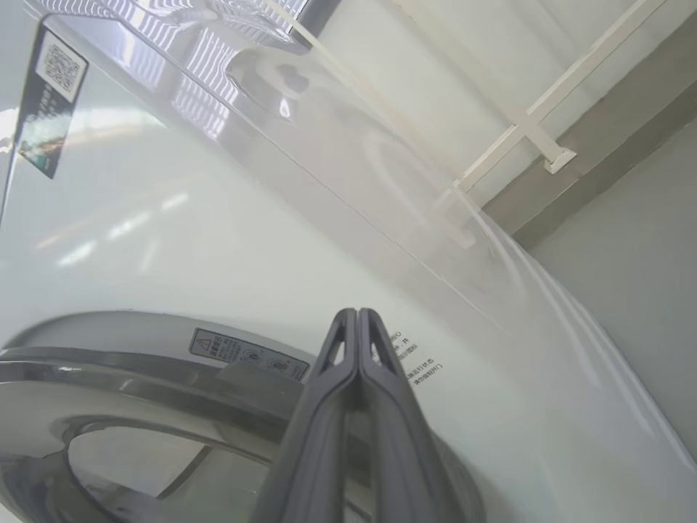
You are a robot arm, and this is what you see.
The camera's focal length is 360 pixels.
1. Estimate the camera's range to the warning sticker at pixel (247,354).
19.0 centimeters
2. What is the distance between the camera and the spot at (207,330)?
18.9 centimeters
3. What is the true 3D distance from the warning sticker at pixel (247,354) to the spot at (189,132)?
11.3 centimeters
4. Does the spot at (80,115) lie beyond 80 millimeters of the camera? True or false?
true
